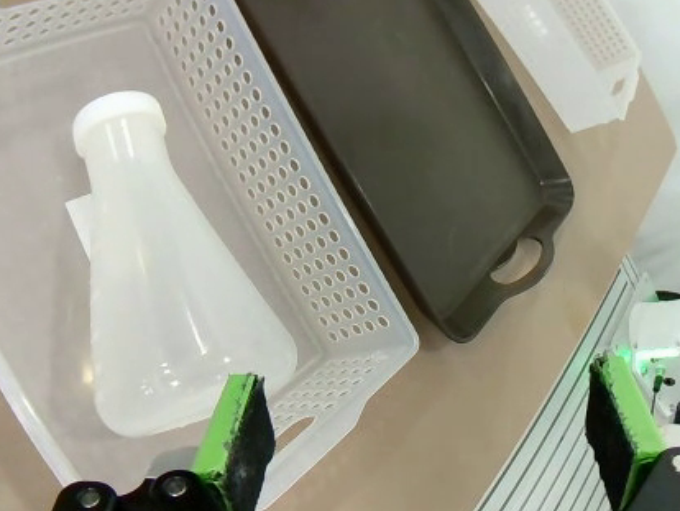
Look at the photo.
distance from camera to pixel 495,245? Give it in centimeters.

53.9 centimeters.

Compute the depth of pixel 122,329 in camera coordinates. Give it in centimeters.

25.8 centimeters.

How far is pixel 643,211 from where the picture was taken? Give it in centimeters.

77.7 centimeters.

Figure out the depth difference between pixel 413,30 and the closer pixel 396,400
Give it in centimeters.

11.8 centimeters.

Where along the depth axis is pixel 472,327, counting from the camera? Give it in centimeters.

46.4 centimeters.

How far away does pixel 554,437 sit from the point where this was shot? Give it in centimeters.

74.4 centimeters.

